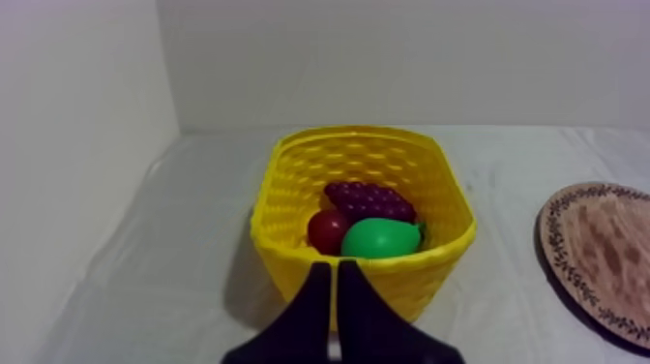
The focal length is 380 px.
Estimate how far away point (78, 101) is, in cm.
40.1
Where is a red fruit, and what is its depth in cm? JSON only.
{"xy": [327, 231], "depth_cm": 39.2}
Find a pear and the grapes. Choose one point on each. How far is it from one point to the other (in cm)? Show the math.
Pear: pixel (382, 237), depth: about 34.6 cm
Grapes: pixel (369, 200), depth: about 41.8 cm
Gap across the image: about 3.2 cm
Depth gap = 41.8 - 34.6 = 7.2 cm
Total distance = sqrt(gap across the image^2 + depth gap^2) = sqrt(3.2^2 + 7.2^2) = 7.9 cm
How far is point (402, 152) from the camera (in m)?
0.438
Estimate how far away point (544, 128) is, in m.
0.632
